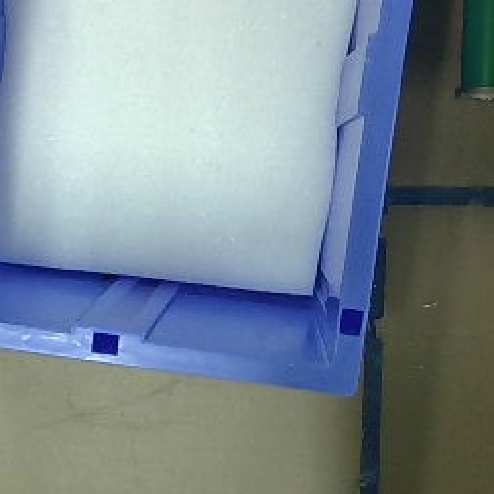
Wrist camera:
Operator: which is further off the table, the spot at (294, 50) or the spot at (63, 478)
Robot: The spot at (294, 50).
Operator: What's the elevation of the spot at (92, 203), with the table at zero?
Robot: About 3.7 centimeters.
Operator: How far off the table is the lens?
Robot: About 48.7 centimeters.
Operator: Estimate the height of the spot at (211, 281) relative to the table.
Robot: About 3.7 centimeters.
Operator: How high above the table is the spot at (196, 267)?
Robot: About 3.6 centimeters.
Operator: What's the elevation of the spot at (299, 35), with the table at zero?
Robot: About 3.3 centimeters.
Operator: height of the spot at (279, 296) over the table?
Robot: About 2.6 centimeters.
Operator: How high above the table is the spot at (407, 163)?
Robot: About 0.0 centimeters.
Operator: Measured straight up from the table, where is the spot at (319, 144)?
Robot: About 3.3 centimeters.
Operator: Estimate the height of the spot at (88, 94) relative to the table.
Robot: About 3.6 centimeters.
